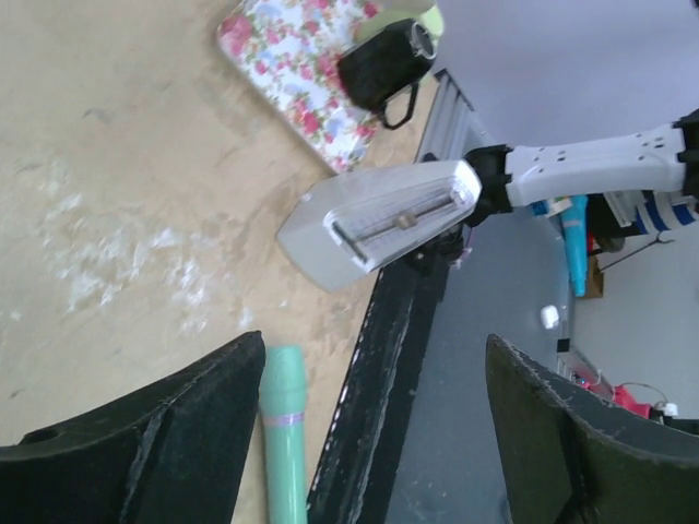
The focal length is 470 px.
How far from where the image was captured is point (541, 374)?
0.331 feet

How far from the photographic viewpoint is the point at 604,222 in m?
1.62

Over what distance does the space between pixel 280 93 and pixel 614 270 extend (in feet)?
8.94

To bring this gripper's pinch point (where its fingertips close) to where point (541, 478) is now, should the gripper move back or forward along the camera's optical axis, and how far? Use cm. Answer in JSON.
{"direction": "back", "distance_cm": 6.0}

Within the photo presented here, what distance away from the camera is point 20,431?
12.82 inches

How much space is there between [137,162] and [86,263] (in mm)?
98

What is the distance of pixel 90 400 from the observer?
14.00 inches

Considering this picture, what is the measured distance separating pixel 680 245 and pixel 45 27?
2.99m

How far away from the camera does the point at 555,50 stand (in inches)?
28.54

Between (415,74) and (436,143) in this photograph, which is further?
(436,143)

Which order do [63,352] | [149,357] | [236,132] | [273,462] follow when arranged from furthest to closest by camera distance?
[236,132], [273,462], [149,357], [63,352]

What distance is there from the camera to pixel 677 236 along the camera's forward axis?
8.266ft

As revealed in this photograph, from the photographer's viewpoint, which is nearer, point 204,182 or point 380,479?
point 204,182

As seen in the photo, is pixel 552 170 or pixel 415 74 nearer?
pixel 552 170

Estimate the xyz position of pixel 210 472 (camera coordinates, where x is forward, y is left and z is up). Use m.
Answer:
(0.107, 0.031, -0.047)

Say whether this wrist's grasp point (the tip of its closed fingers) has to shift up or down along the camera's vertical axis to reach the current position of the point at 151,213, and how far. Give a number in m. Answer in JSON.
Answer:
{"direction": "up", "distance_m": 0.066}

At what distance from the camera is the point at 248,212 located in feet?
1.58

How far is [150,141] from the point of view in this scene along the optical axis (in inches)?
16.81

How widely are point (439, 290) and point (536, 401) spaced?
59.2cm

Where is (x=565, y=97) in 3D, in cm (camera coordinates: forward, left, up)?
(78.4, -37.7, 28.7)

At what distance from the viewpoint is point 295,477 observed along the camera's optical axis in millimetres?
418

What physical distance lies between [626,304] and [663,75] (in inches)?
86.96

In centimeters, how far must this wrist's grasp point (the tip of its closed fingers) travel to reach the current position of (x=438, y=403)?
51.6

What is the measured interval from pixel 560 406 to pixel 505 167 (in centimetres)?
51.6

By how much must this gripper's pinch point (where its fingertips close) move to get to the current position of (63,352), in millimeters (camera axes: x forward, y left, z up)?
(203, 208, -38)

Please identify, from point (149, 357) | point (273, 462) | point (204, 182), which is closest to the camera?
point (149, 357)

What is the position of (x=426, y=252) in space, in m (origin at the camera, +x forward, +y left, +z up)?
(0.649, -0.109, 0.013)
